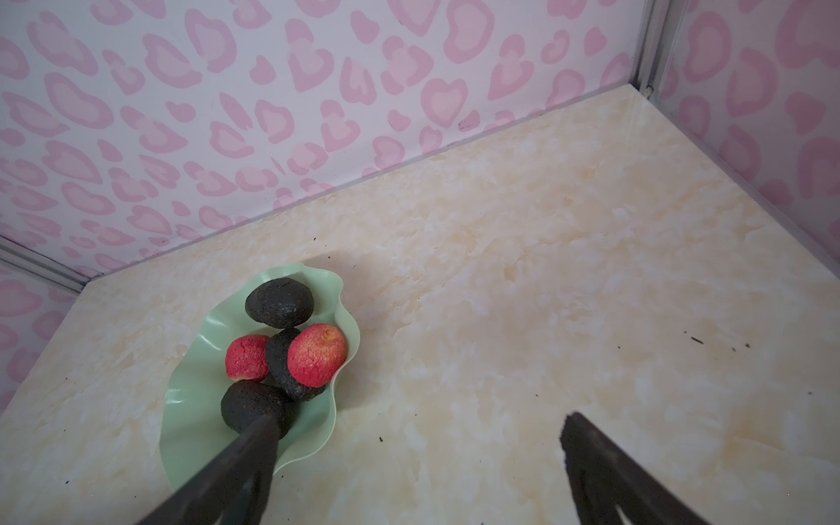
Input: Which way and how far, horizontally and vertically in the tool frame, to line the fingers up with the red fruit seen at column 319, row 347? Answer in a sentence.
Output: To line the gripper up with the red fruit seen at column 319, row 347 in its own frame, it should move 9.0 cm to the left and 10.6 cm down.
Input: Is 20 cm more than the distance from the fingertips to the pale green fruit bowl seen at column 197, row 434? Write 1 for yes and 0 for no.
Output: 0
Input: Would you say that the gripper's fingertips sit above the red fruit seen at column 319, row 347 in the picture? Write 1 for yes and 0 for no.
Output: 0.
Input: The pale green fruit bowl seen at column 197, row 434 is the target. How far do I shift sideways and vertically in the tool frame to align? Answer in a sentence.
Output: You'd move 22.3 cm to the left and 19.4 cm down.
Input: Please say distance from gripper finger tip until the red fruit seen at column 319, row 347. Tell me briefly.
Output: Something like 20.9 cm.
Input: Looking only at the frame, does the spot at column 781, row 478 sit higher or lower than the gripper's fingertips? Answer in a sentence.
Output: The spot at column 781, row 478 is lower in the frame.
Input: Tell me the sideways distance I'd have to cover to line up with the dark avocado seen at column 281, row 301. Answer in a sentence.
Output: That's 14.0 cm to the left.
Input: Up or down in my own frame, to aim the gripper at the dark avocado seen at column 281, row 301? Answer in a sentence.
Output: For pointing at the dark avocado seen at column 281, row 301, the required vertical shift in the gripper's own frame is down.
